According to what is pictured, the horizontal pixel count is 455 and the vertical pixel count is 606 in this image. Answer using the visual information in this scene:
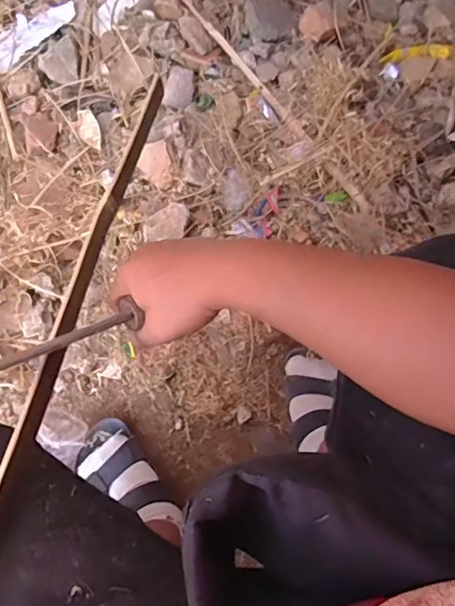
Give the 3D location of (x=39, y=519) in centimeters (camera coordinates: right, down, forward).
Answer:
(-13.6, 15.6, 36.8)

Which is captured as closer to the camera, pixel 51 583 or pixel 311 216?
pixel 51 583

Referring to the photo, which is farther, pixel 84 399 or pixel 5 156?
pixel 5 156

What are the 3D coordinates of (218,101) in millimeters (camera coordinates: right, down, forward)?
(-17, -359, 896)

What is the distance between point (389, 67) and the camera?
3.055 feet

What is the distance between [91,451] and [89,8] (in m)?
0.799

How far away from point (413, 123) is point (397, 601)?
2.545 ft

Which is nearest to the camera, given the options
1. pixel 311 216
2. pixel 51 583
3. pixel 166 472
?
pixel 51 583

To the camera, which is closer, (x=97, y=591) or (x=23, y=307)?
(x=97, y=591)

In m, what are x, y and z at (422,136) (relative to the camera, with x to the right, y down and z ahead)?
(0.324, -0.277, 0.855)

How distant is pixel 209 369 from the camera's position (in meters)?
0.801

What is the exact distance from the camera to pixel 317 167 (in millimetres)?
837

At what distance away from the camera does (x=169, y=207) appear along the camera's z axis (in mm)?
811

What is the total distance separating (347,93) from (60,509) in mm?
758

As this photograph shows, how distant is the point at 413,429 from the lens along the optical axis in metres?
0.388

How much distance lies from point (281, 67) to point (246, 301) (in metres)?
0.669

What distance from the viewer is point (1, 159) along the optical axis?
85.3 cm

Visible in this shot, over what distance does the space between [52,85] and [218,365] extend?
57.5 cm

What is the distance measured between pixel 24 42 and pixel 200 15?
0.331m

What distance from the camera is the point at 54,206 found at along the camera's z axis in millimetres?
826

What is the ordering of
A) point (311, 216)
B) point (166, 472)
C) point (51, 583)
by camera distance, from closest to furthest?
point (51, 583) → point (166, 472) → point (311, 216)

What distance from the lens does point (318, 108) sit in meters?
0.850

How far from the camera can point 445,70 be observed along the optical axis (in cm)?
91.5
